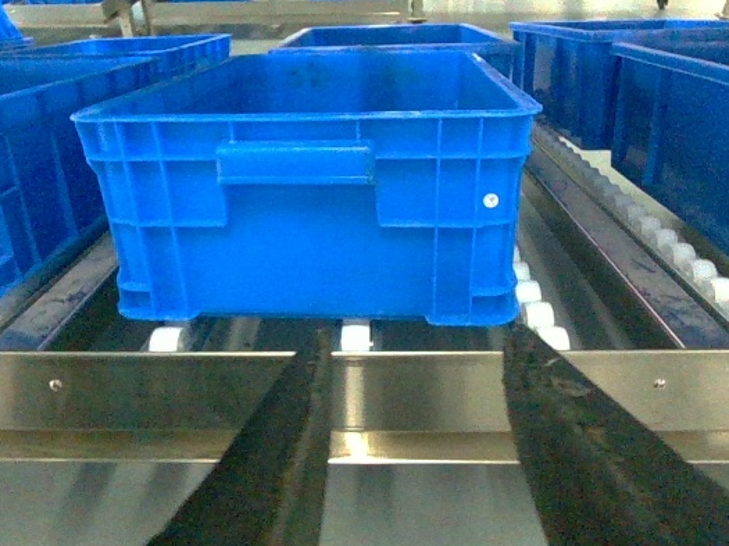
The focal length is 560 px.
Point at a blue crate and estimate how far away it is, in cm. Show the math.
Position in the image: (283, 184)
Endpoints: (101, 182), (518, 188)
Size in the image = sqrt((518 - 101)**2 + (188 - 182)**2) = 417 px
Real size ~ 29.0 cm
Depth = focal length * real size / size in the image = 560 * 29.0 / 417 = 38.9 cm
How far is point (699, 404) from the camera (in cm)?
36.9
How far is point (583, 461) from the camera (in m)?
0.067
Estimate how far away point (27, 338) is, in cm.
38.4
